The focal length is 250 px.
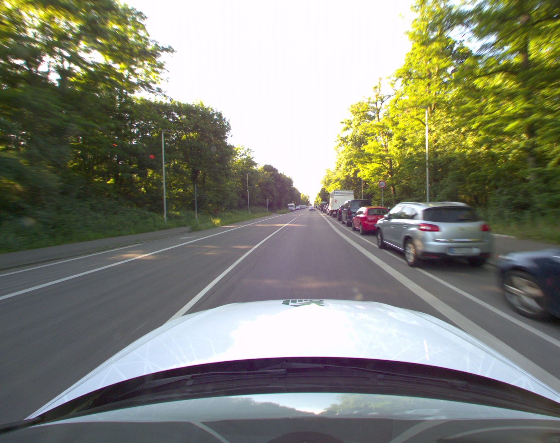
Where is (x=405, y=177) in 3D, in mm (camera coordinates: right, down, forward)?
(14970, -5130, 28379)

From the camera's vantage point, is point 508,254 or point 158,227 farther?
point 158,227

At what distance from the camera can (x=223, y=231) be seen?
1724 centimetres

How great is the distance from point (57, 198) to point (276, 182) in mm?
60540

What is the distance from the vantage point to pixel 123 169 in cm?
2086

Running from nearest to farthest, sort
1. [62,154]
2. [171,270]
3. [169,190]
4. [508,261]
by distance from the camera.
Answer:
[508,261], [171,270], [62,154], [169,190]

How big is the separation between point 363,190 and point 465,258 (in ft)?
118

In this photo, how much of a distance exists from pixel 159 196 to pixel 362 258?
74.6ft

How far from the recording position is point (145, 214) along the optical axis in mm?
21155

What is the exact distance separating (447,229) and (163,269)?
704cm

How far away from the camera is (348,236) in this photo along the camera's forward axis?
12585mm

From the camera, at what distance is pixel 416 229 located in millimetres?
5844

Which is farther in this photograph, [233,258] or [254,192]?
[254,192]

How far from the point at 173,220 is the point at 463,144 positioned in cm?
2586

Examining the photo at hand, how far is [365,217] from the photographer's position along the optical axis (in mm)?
12568

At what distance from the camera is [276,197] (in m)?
77.1

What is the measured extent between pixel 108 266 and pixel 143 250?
3.09 m

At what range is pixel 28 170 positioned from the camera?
11.9 metres

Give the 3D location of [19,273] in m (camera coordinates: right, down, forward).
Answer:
(-7.23, 1.40, 7.78)

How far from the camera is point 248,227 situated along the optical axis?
65.9ft

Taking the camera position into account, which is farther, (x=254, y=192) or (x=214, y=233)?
(x=254, y=192)

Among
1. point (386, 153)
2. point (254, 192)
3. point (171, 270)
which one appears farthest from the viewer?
point (254, 192)

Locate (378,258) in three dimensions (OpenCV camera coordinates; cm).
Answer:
(288, 105, 714)
